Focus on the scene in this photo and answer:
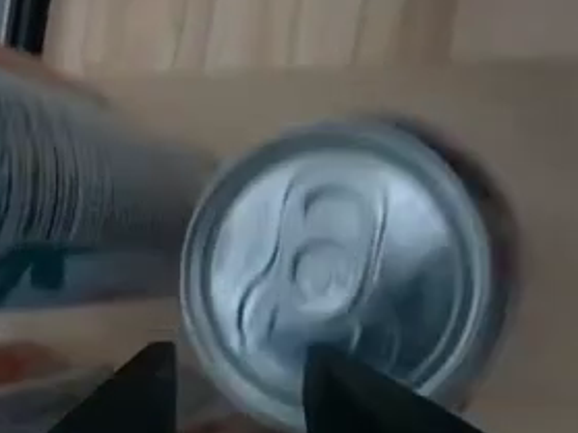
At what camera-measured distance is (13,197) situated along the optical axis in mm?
117

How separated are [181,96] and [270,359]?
17.3 cm

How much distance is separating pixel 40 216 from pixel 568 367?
0.170 metres

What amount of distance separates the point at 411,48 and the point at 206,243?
0.289 metres

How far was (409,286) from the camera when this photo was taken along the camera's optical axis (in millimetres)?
117

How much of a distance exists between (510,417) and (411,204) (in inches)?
5.24

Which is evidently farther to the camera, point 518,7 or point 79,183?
point 518,7

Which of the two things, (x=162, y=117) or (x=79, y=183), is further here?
(x=162, y=117)

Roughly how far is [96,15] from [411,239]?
389mm

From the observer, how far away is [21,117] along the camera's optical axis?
0.124m

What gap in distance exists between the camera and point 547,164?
0.230 meters

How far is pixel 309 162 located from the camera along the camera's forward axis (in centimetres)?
12.1

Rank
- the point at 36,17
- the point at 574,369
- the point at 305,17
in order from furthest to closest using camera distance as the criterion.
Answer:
the point at 36,17 → the point at 305,17 → the point at 574,369

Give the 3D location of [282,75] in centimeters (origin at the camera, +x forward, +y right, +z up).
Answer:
(26.0, -0.4, 5.3)

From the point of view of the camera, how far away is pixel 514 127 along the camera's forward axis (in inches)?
9.21

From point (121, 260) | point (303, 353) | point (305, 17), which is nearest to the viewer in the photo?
point (303, 353)

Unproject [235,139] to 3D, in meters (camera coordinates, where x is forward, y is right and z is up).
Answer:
(0.262, -0.022, 0.029)

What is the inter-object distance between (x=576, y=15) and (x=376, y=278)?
29.5 cm

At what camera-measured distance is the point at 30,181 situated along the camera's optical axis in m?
0.121

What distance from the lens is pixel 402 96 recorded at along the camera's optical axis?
24.6 cm

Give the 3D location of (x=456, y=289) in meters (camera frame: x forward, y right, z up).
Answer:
(0.116, 0.027, -0.012)

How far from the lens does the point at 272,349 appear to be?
0.392 feet

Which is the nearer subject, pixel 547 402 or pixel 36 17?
pixel 547 402
